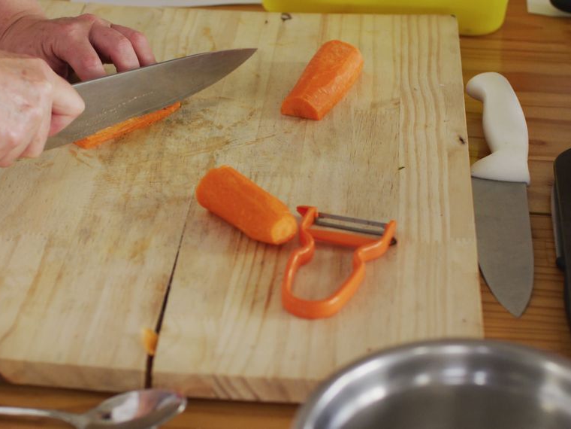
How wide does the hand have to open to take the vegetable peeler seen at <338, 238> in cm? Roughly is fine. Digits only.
7

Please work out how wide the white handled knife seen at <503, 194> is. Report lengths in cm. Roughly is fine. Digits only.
4

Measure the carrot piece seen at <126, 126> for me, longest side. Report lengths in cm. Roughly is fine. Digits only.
10

